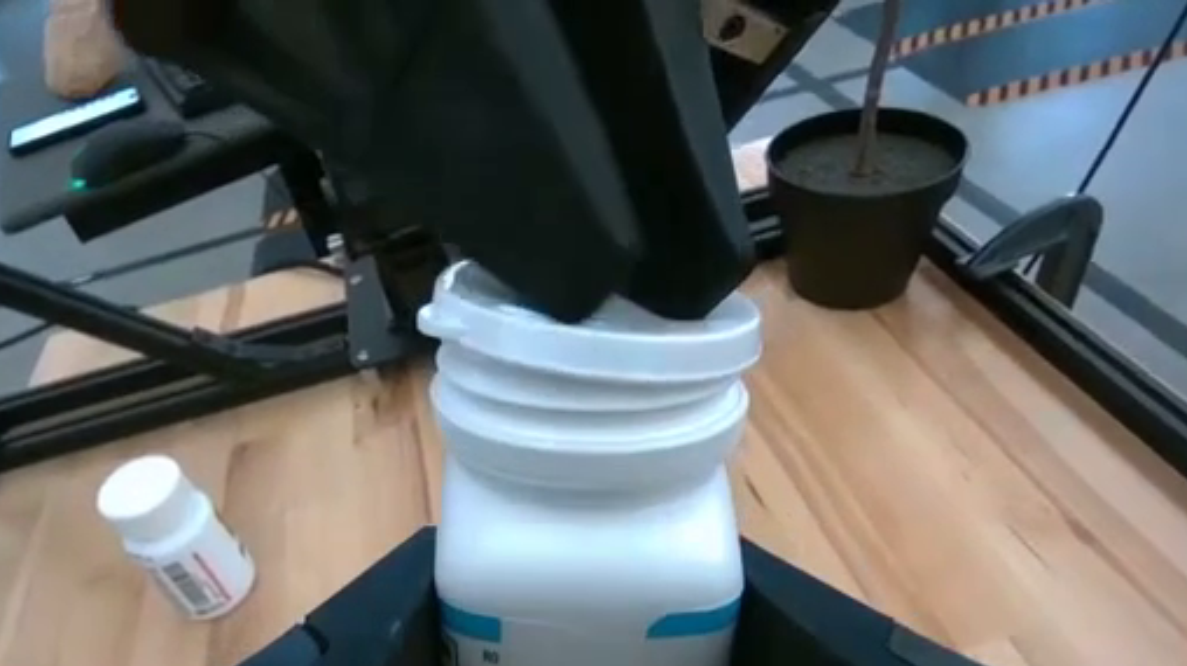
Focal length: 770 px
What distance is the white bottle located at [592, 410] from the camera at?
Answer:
The distance from the camera to the white bottle located at [592, 410] is 3.0 inches.
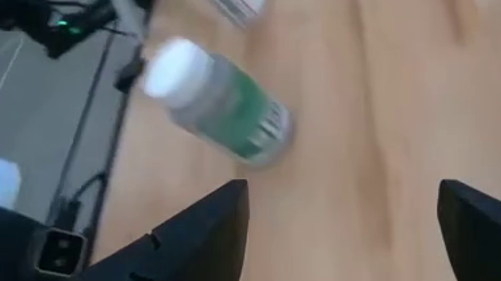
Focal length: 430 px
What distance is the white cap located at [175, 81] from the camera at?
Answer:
The distance from the camera to the white cap located at [175, 81] is 11.4 inches.
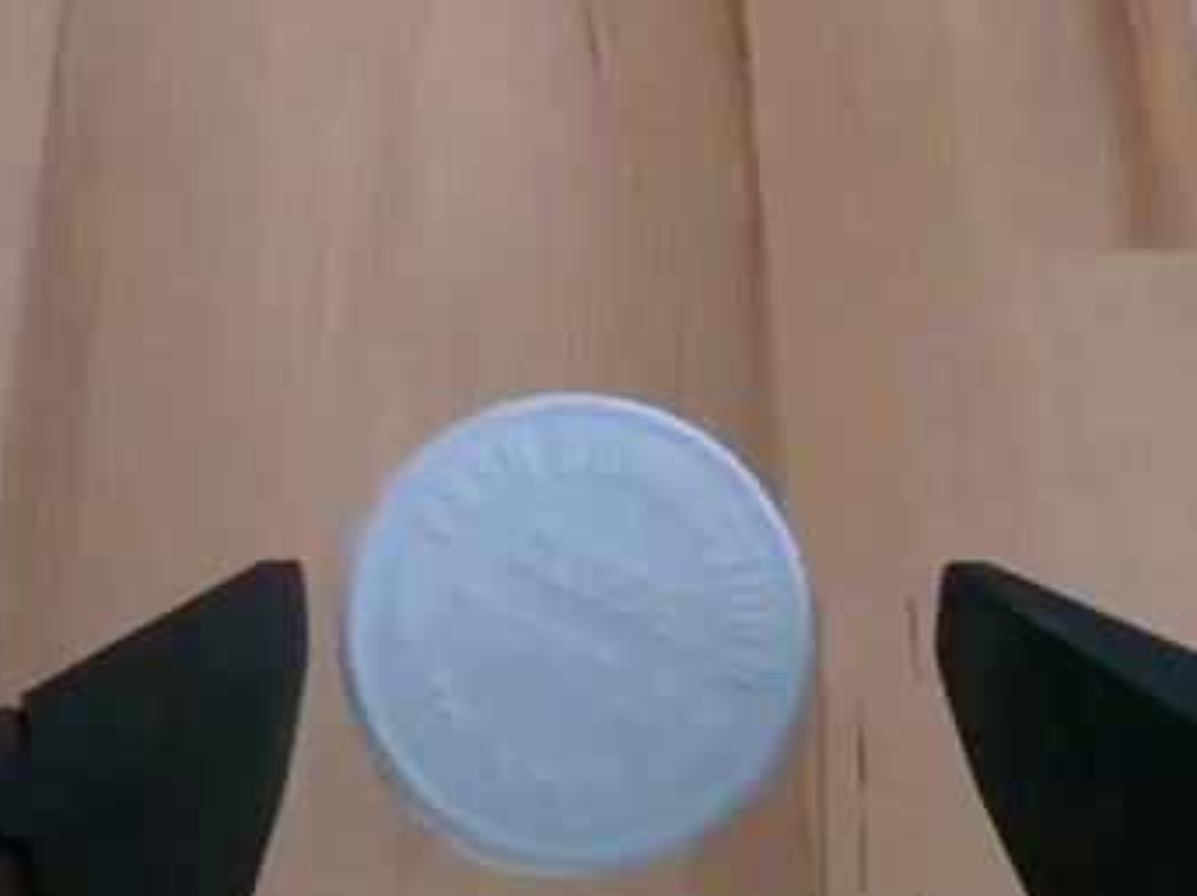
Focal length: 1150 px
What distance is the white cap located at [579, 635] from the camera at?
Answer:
The distance from the camera to the white cap located at [579, 635] is 4.0 inches.
